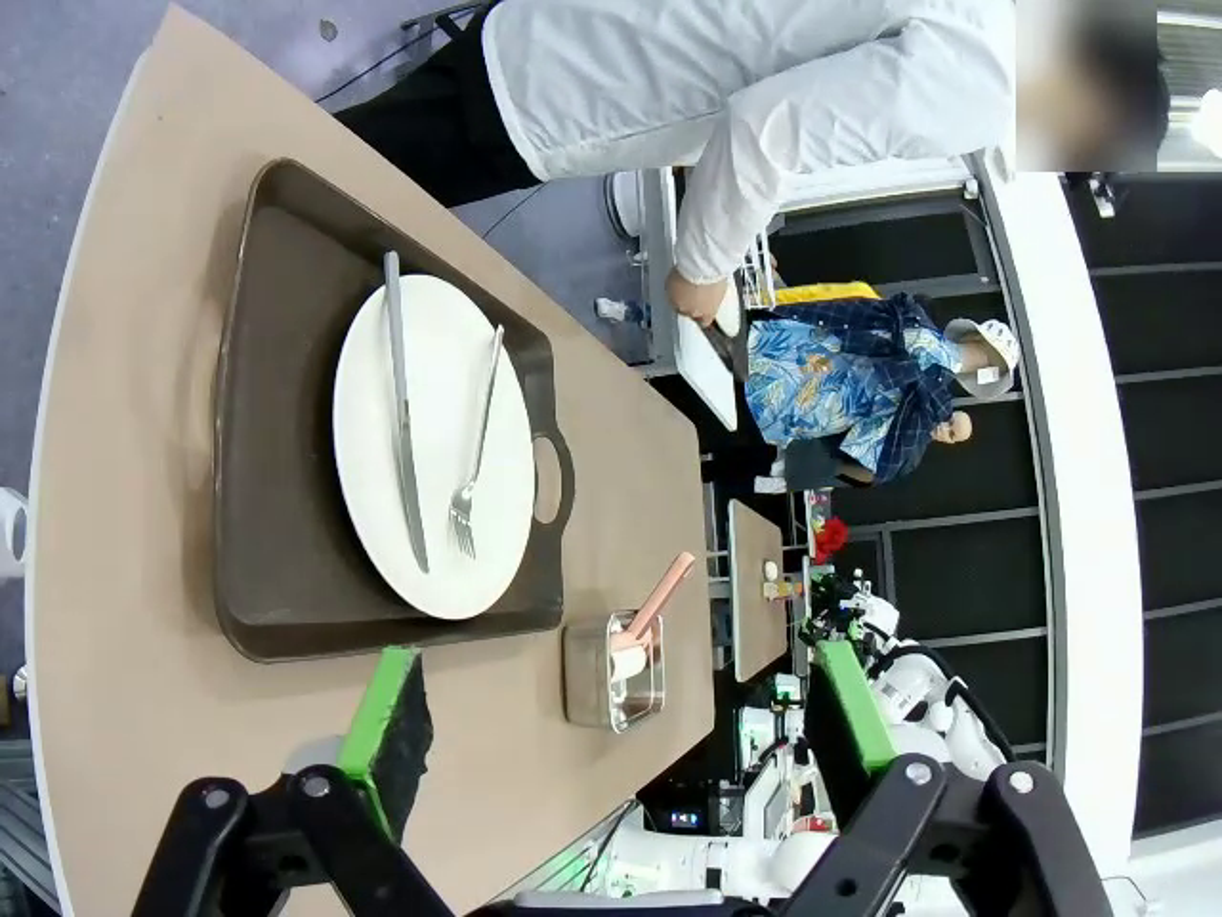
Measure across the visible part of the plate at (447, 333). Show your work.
Real span ≈ 24.9 cm
Edges: (405, 278), (462, 617)
Span in pixels = √((462 − 405)² + (617 − 278)²) = 344 px
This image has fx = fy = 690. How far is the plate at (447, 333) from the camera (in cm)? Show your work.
Distance from the camera = focal length × real span ÷ span in pixels = 690 × 24.9 ÷ 344 = 49.9 cm
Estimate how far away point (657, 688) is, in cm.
81.2
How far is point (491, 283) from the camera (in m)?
0.634
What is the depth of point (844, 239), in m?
4.944
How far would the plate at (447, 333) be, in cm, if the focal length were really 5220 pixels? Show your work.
Distance from the camera = focal length × real span ÷ span in pixels = 5220 × 24.9 ÷ 344 = 377.8 cm
